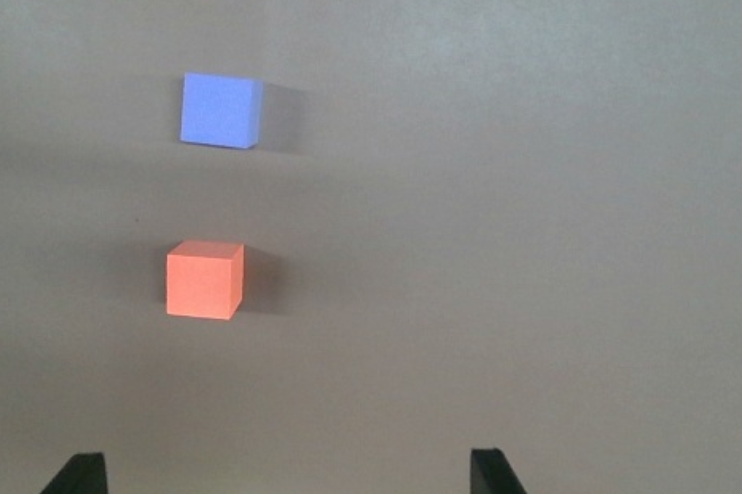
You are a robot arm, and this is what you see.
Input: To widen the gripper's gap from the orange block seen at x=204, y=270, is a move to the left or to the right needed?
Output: right
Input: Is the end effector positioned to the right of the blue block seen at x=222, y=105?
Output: Yes
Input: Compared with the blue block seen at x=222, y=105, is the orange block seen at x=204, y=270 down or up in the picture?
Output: down
